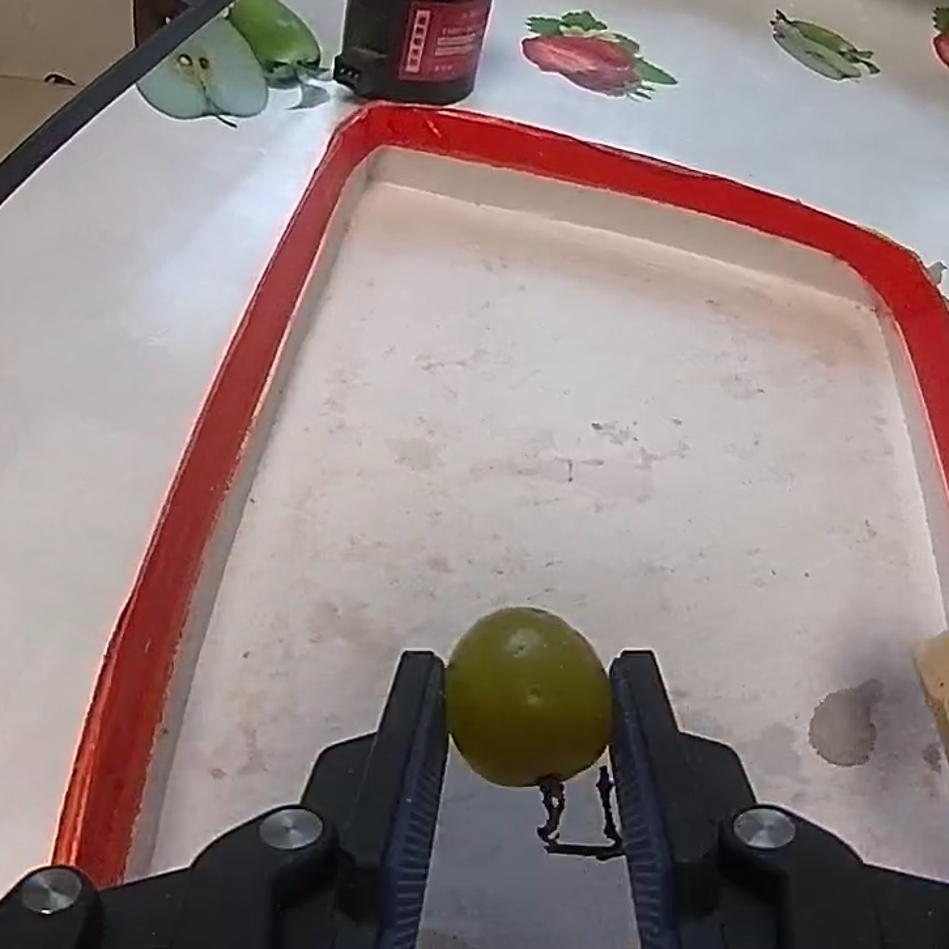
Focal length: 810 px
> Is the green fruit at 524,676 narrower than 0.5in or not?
no
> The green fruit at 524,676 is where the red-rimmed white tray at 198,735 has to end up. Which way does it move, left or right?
right
